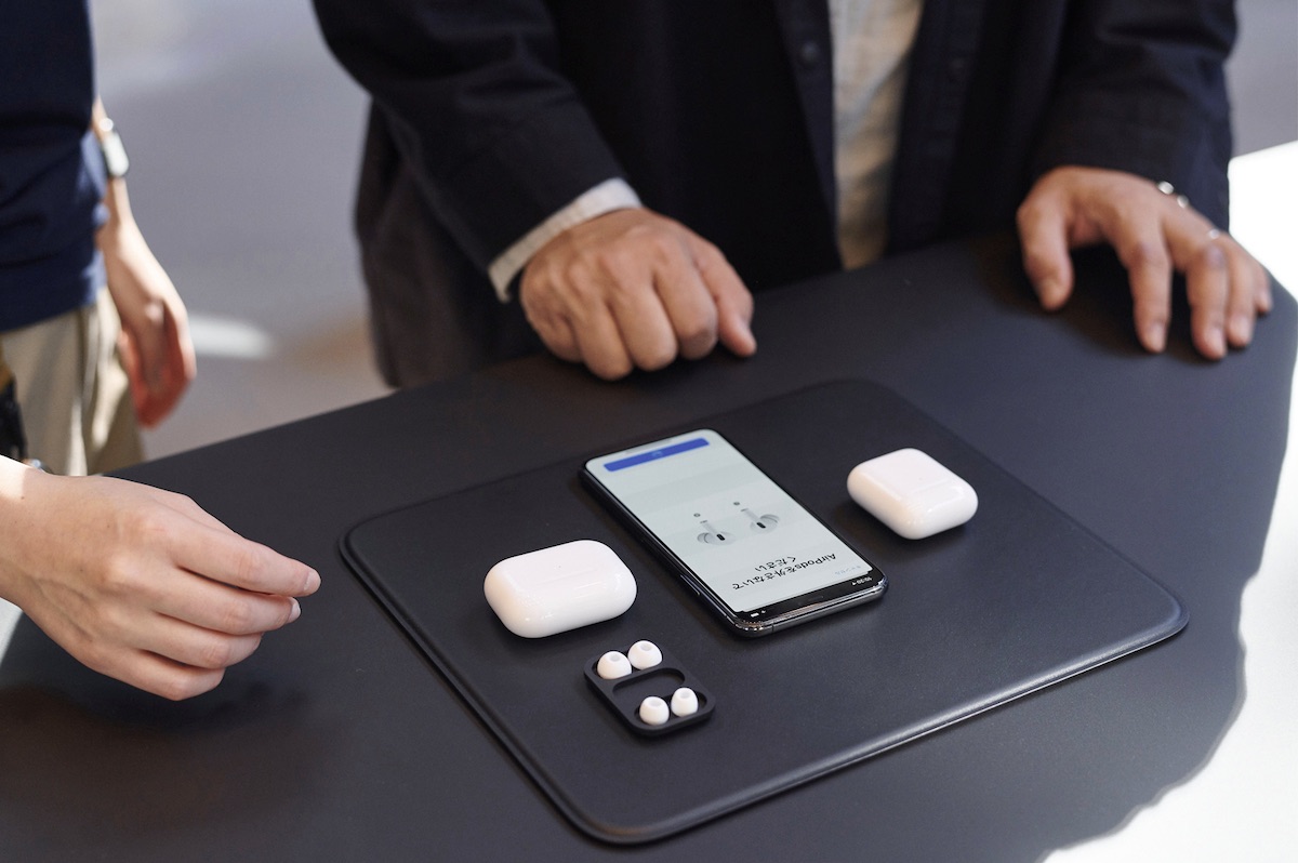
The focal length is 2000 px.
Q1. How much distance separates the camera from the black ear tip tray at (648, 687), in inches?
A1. The camera sees the black ear tip tray at (648, 687) at a depth of 30.5 in.

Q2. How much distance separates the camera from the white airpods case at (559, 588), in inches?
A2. The camera sees the white airpods case at (559, 588) at a depth of 31.4 in.

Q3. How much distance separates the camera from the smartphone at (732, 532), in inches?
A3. The camera sees the smartphone at (732, 532) at a depth of 33.6 in.

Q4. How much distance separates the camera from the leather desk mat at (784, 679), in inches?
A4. The camera sees the leather desk mat at (784, 679) at a depth of 30.8 in.

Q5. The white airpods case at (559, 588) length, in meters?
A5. Taking its longest dimension, the white airpods case at (559, 588) measures about 0.059 m.

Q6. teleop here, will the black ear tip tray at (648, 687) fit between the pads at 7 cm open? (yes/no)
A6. Yes.

